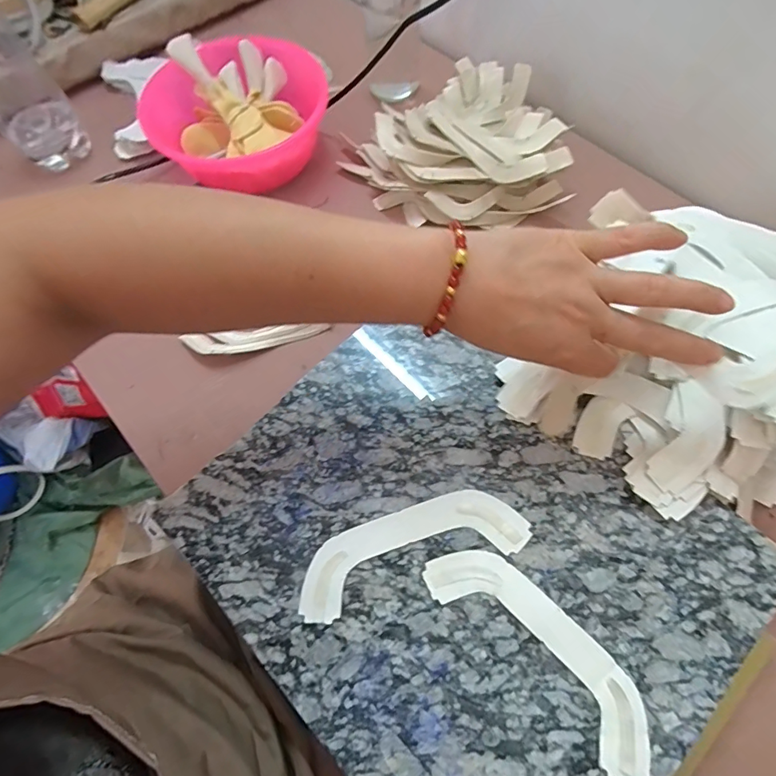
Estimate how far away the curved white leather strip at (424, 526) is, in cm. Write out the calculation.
Endpoints: (298, 610), (529, 523)
True size: about 17.5 cm
Apparent size = sqrt((529 - 298)^2 + (610 - 523)^2) = 247 px
Focal length: about 460 px
Depth = focal length * true size / apparent size = 460 * 17.5 / 247 = 32.6 cm
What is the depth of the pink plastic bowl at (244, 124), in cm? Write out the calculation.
Endpoints: (136, 109), (326, 109)
True size: about 20.7 cm
Apparent size = 326 - 136 = 190 px
Depth = focal length * true size / apparent size = 460 * 20.7 / 190 = 50.1 cm
